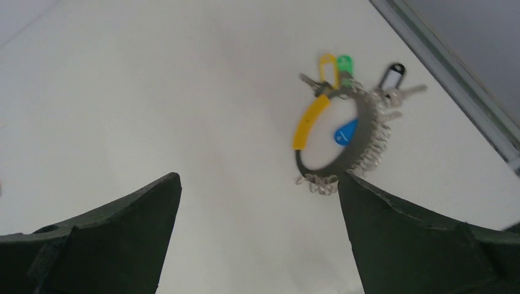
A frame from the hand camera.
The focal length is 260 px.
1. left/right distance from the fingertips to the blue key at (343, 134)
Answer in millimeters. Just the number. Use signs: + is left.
-105
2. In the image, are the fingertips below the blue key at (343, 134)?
yes
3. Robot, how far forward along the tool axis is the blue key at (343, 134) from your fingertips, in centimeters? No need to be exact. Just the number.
14
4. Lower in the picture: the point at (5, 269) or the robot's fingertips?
the point at (5, 269)
